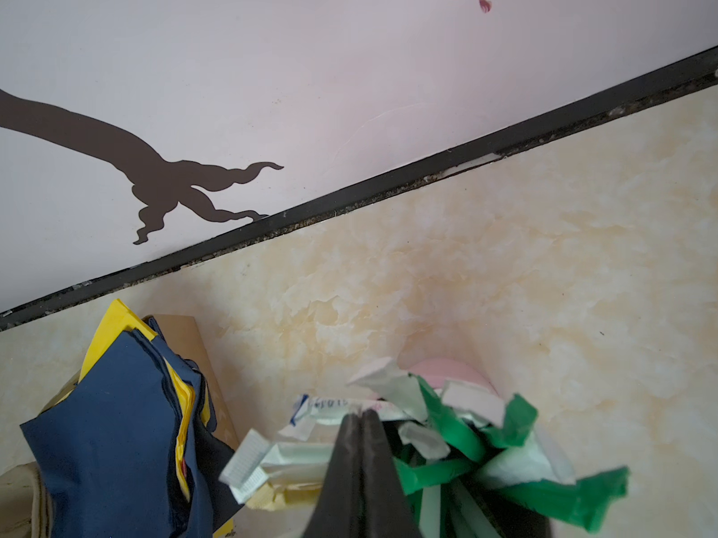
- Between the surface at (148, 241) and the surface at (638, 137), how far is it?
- 577mm
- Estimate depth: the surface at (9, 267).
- 432mm
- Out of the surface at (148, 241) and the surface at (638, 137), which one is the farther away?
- the surface at (148, 241)
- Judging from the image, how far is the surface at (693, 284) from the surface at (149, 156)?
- 491mm
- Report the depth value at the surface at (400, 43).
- 235mm
